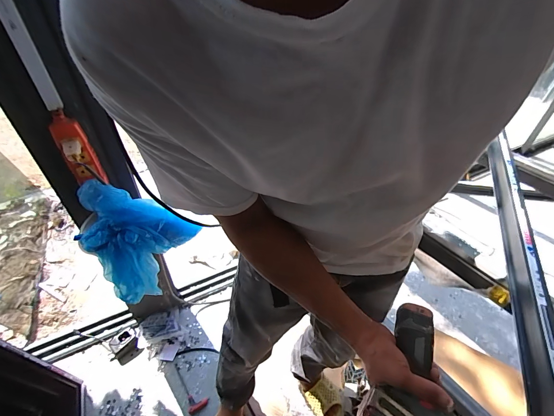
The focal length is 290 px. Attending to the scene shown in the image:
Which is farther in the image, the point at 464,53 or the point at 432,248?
the point at 432,248

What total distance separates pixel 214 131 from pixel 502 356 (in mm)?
1438

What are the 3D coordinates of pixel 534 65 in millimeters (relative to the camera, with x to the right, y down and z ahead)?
(173, -96, 197)

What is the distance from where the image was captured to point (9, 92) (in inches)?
22.20

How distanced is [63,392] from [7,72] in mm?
1027

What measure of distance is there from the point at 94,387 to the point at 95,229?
2.118 ft

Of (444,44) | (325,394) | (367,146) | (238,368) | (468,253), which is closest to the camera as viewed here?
(444,44)

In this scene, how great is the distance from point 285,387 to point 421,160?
103.4 centimetres

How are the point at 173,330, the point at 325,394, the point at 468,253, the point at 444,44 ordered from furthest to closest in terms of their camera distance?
the point at 173,330
the point at 325,394
the point at 468,253
the point at 444,44

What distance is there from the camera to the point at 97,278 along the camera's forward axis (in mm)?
1330

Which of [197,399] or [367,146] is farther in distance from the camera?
[197,399]

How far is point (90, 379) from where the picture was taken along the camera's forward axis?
1022 mm

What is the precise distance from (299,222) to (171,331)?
3.192 feet

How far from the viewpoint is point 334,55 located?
0.188 meters

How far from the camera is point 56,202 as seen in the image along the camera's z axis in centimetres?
156.3

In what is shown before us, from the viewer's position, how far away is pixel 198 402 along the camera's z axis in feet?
3.302

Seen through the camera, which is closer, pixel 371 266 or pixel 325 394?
pixel 371 266

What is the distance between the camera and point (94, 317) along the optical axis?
3.979 ft

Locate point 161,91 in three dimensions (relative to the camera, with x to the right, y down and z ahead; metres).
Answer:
(-0.079, -0.080, 0.202)

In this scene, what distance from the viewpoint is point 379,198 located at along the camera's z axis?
12.27 inches

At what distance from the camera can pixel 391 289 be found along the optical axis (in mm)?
567

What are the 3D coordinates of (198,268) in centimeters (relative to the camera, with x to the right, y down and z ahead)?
(-38.9, 29.8, 144.6)

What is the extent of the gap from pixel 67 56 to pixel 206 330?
3.313 feet
